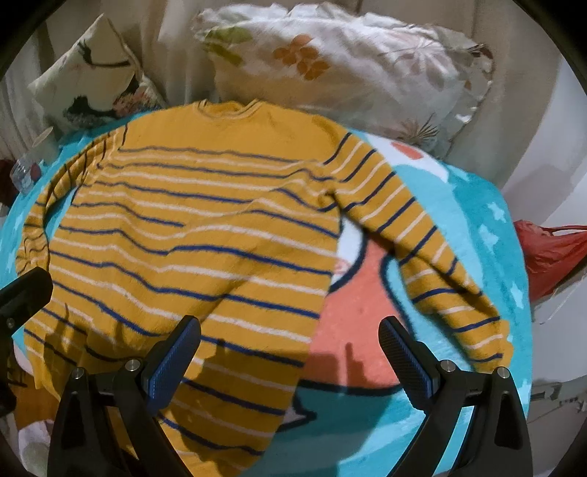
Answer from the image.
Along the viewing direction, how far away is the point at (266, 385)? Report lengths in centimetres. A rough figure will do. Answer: Roughly 15 centimeters.
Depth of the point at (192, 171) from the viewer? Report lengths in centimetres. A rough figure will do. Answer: I'd say 25 centimeters.
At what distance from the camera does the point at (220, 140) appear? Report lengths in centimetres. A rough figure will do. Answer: I'd estimate 29 centimeters.
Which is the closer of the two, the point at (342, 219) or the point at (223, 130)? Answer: The point at (342, 219) is closer to the camera.
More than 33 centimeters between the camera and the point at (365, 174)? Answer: no
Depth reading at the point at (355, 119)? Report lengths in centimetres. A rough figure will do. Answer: I'd estimate 32 centimeters.
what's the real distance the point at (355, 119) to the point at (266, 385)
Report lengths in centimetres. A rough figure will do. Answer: Close to 39 centimeters.
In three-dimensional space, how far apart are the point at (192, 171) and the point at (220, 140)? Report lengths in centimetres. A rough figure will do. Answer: Somewhere around 7 centimeters.
